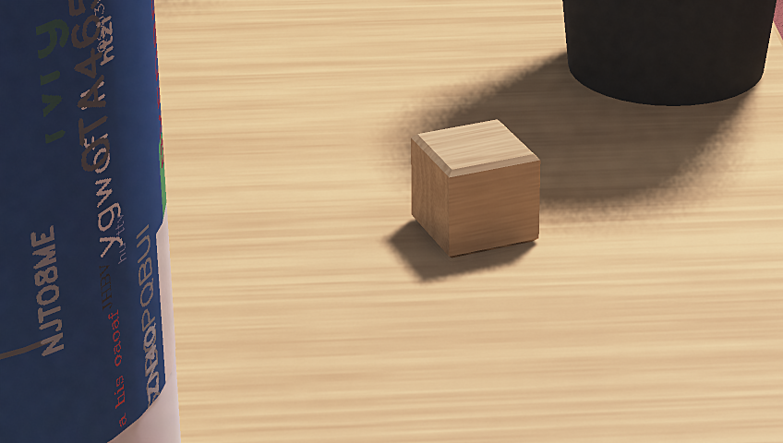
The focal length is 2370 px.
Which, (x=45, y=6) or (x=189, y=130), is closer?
(x=45, y=6)

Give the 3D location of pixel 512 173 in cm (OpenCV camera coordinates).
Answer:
(2.7, -1.1, 52.0)

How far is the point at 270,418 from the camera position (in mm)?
467

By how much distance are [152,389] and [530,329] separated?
0.399ft

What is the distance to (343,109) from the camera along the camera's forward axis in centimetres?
59.5

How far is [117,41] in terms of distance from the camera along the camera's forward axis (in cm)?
36.3

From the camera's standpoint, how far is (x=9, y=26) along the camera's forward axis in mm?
344

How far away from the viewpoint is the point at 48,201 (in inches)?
14.16

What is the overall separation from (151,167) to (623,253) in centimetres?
16.9

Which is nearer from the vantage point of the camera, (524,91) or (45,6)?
(45,6)

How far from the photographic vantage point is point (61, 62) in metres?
0.353

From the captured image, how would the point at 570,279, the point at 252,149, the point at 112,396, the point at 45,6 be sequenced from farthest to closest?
the point at 252,149 > the point at 570,279 > the point at 112,396 > the point at 45,6

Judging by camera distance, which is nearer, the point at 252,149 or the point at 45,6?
the point at 45,6

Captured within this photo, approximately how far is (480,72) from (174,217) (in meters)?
0.108

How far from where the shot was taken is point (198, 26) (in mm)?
643

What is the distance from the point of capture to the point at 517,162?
20.44 inches

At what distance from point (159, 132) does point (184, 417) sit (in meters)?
0.095

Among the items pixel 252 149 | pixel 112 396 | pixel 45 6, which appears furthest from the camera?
pixel 252 149

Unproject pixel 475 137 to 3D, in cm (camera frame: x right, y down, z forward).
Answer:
(1.9, -1.9, 52.9)

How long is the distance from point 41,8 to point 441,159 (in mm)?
185

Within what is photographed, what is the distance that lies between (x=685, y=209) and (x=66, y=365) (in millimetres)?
209

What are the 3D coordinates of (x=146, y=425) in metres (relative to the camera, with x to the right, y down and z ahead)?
(-0.041, 0.034, 0.396)

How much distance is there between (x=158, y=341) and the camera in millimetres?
396
